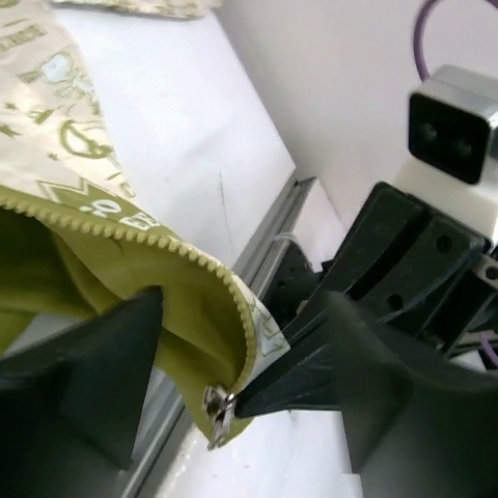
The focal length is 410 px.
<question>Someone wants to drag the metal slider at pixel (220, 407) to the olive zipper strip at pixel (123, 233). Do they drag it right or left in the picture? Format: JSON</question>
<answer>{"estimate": "left"}</answer>
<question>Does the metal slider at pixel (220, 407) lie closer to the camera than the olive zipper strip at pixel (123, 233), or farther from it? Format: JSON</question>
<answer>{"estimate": "farther"}</answer>
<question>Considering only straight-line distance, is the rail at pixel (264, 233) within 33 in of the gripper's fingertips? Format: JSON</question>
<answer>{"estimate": true}</answer>
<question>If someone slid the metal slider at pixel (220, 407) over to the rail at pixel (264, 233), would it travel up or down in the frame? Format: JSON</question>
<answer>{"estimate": "up"}</answer>
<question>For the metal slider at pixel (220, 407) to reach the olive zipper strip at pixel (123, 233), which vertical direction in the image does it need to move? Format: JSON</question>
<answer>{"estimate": "up"}</answer>
